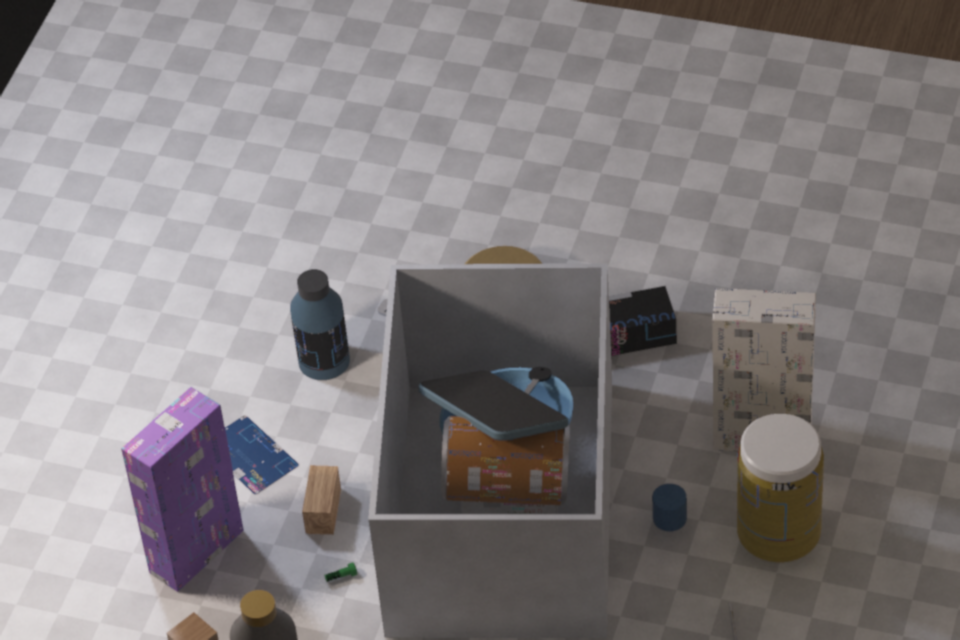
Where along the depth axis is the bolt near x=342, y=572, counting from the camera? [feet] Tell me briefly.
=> About 9.2 ft.
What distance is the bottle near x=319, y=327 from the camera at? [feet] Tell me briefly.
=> Close to 9.5 ft.
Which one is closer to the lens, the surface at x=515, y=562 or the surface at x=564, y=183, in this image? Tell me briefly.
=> Should be the surface at x=515, y=562.
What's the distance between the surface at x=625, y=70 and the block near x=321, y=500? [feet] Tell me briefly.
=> Looks like 2.2 ft.
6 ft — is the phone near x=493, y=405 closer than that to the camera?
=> No.
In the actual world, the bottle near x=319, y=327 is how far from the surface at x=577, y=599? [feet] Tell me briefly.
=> About 1.3 ft.
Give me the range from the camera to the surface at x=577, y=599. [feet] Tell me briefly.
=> About 8.8 ft.
